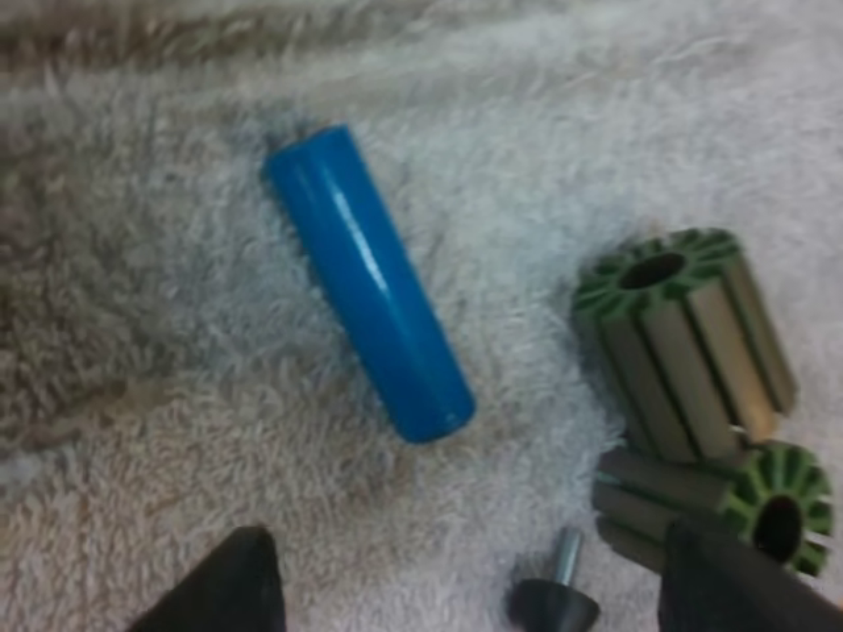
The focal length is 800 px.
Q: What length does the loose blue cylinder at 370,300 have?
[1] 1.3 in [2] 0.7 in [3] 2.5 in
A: [3] 2.5 in
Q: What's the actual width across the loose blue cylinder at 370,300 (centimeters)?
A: 1.7 cm
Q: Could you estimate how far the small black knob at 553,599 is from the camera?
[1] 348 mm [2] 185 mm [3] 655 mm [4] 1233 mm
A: [2] 185 mm
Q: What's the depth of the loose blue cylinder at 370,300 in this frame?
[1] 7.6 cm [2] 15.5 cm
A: [2] 15.5 cm
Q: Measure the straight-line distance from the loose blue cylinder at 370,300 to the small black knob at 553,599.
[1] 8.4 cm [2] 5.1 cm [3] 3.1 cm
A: [1] 8.4 cm
